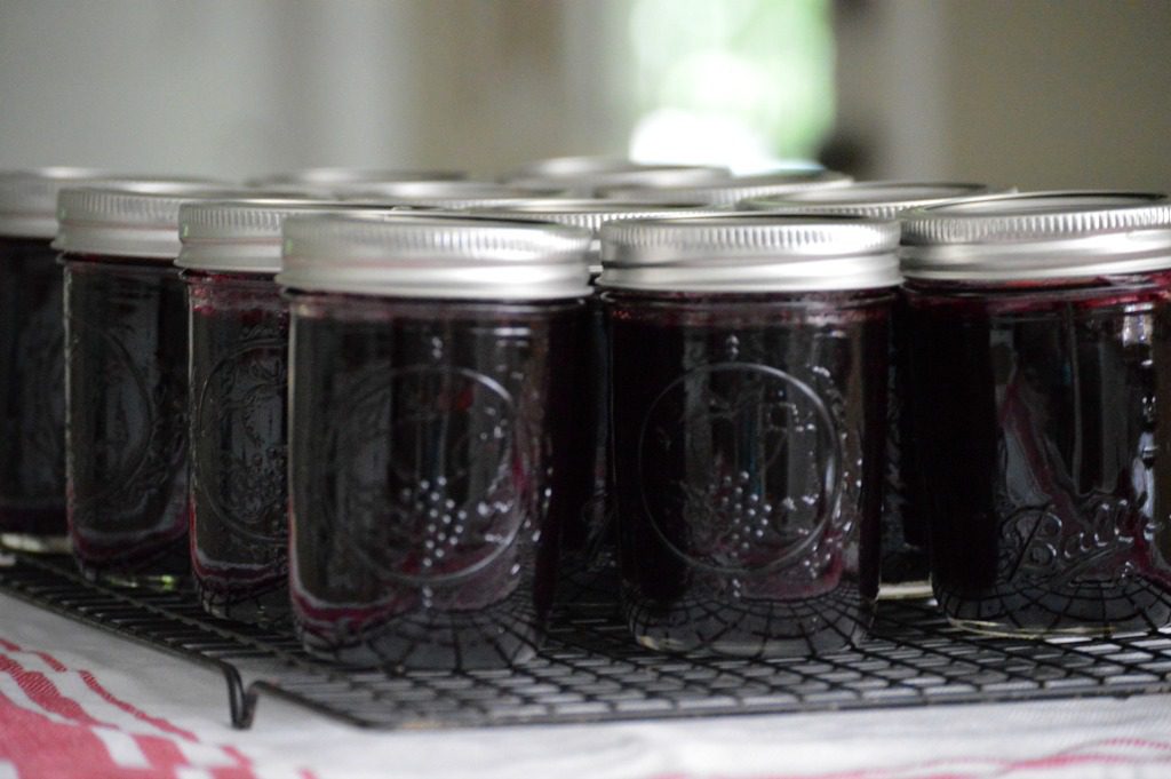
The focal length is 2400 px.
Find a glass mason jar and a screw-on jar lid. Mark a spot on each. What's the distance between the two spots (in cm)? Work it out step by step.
Glass mason jar: pixel (432, 434), depth: about 54.7 cm
Screw-on jar lid: pixel (436, 256), depth: about 54.5 cm
Difference across the image: about 4.0 cm
Depth difference = 54.7 - 54.5 = 0.2 cm
Straight-line distance = sqrt(difference across the image^2 + depth difference^2) = sqrt(4.0^2 + 0.2^2) = 4.0 cm
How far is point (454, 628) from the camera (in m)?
0.557
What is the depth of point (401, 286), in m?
0.545
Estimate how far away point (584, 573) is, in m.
0.624
